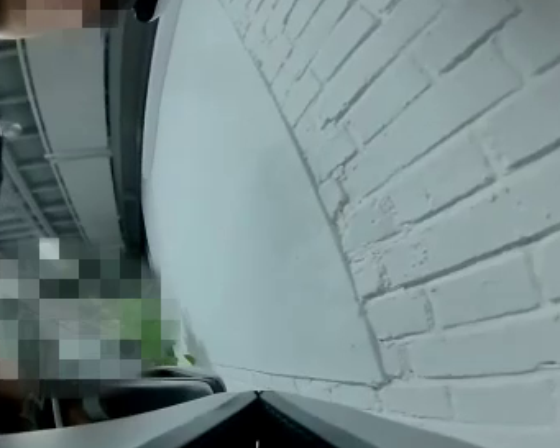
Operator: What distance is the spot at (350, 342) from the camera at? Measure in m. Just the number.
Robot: 0.354
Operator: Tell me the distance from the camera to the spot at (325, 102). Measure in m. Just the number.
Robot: 0.371
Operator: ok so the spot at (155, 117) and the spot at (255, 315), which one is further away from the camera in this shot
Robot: spot at (155, 117)
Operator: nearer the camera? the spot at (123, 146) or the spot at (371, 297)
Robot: spot at (371, 297)
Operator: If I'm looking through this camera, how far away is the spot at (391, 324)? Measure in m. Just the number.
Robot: 0.296
